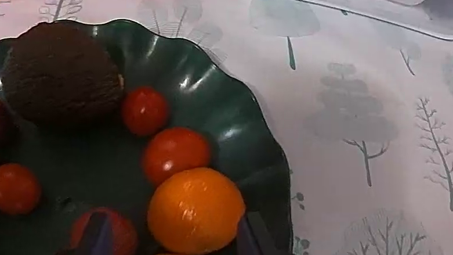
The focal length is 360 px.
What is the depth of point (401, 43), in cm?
26.5
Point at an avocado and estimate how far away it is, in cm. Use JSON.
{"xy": [60, 75], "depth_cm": 17.8}
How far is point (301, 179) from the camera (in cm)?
20.6
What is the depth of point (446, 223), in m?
0.19
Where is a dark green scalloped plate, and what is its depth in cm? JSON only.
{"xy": [231, 101], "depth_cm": 20.6}
